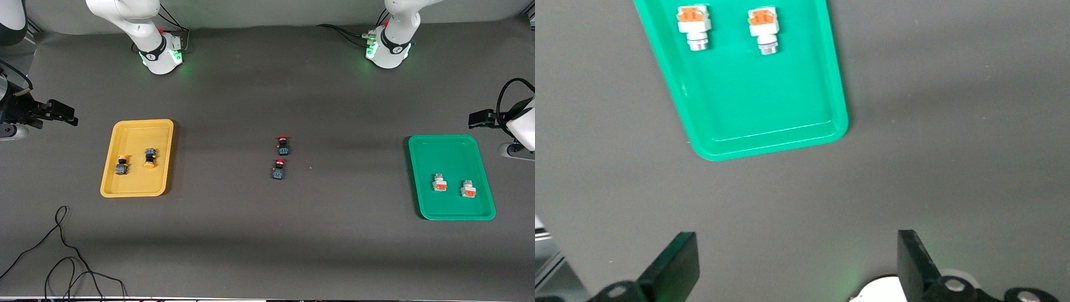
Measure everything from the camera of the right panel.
Q: remaining TCP advance to the tray at (773, 97)?
A: About 40.1 centimetres, forward only.
Q: lateral/vertical alignment correction for the tray at (773, 97)
A: Adjust 6.6 centimetres left and 7.0 centimetres up.
